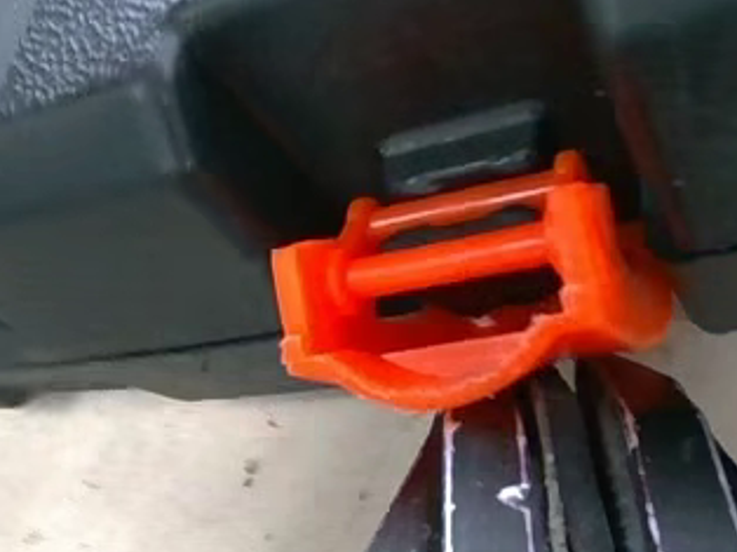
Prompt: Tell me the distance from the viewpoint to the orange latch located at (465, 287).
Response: It's about 0.077 m away.

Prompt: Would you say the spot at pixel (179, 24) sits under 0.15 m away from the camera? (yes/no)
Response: Yes.

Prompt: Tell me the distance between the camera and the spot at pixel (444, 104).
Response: Estimated at 0.081 m.

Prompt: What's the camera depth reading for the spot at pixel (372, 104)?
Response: 0.082 m, roughly.

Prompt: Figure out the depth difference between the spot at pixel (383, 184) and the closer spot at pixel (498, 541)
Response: Estimated 0.024 m.

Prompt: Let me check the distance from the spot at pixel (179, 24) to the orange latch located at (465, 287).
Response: 0.032 m or so.

